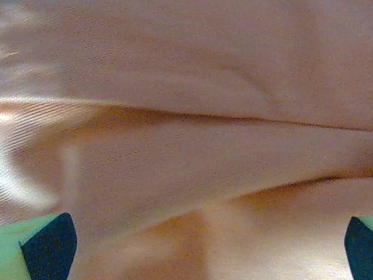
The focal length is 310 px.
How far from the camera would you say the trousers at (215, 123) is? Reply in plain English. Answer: It's roughly 0.193 m from the lens.
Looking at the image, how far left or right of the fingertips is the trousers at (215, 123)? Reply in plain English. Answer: Close to 0.002 m to the right.
